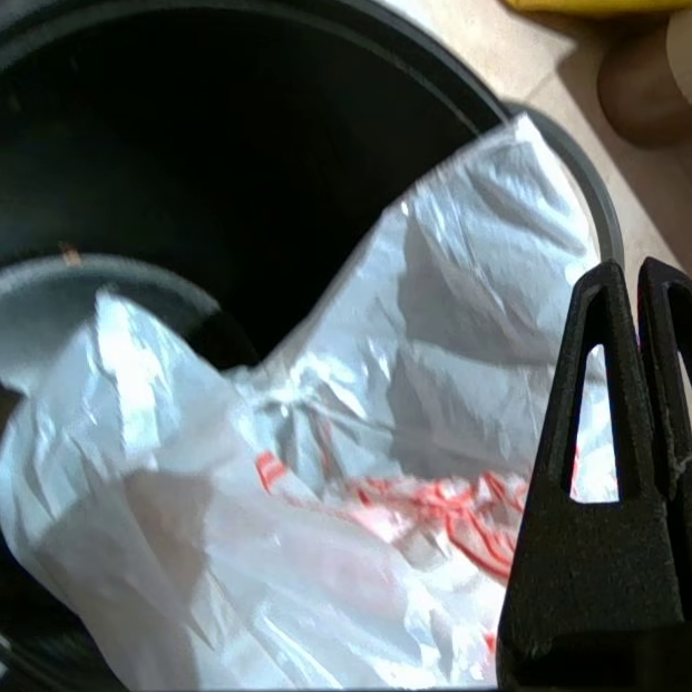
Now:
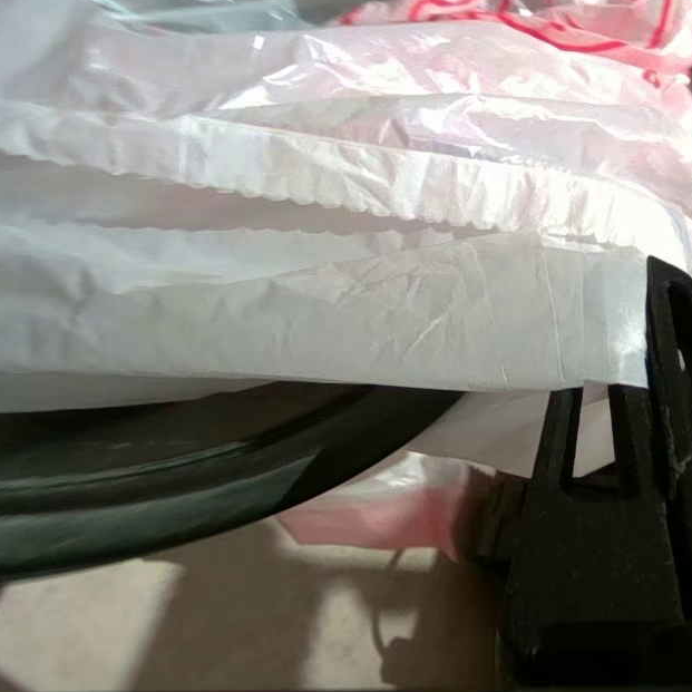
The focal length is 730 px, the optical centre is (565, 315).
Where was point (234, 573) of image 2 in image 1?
out of view
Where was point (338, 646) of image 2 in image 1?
out of view
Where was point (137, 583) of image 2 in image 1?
out of view
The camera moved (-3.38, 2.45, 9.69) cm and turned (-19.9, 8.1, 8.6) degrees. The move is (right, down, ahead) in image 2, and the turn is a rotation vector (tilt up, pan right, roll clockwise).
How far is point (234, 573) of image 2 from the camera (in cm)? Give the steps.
In image 1: out of view, so can't triangulate
Depth ≈ 40.5 cm
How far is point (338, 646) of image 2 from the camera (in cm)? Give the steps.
In image 1: out of view, so can't triangulate
Depth ≈ 45.1 cm
